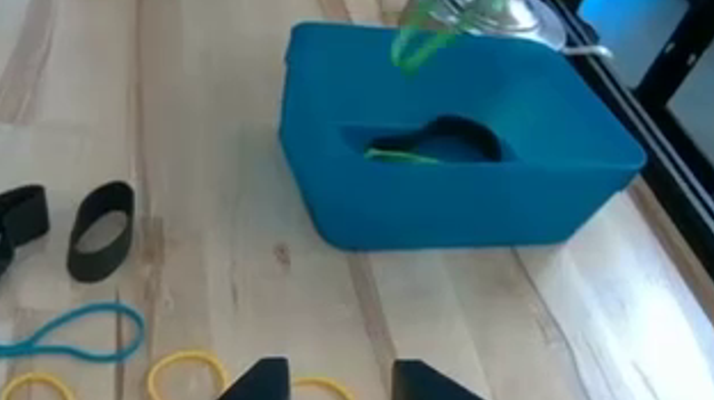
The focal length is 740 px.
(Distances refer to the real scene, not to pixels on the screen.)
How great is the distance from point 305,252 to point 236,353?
79 mm

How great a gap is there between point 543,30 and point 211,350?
0.394 m

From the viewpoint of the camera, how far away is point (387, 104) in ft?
1.597

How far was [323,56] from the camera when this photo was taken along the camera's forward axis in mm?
447

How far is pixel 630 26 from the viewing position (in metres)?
2.710

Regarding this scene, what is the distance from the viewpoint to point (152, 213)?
14.88 inches

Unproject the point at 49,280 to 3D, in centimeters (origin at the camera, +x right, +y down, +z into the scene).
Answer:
(-14.0, 3.6, 32.6)

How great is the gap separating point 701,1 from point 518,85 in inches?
63.26

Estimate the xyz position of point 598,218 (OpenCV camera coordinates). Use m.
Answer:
(0.153, 0.013, 0.495)

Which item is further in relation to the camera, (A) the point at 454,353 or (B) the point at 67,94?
(B) the point at 67,94

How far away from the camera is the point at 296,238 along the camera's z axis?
39.7 cm

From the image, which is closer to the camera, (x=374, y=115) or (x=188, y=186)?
(x=188, y=186)

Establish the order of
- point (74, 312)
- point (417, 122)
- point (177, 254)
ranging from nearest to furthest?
1. point (74, 312)
2. point (177, 254)
3. point (417, 122)

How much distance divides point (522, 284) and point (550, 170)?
0.068 meters

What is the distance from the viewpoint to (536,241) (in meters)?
0.449

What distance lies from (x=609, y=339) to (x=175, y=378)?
9.32 inches

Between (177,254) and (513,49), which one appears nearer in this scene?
(177,254)

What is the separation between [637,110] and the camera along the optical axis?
1.916ft

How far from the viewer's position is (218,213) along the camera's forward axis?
39.3 centimetres

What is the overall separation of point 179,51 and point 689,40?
5.705 feet

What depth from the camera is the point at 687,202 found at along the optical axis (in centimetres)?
51.3

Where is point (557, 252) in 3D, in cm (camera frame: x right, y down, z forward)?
(11.8, 3.2, 45.5)

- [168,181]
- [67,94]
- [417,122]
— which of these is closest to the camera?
[168,181]
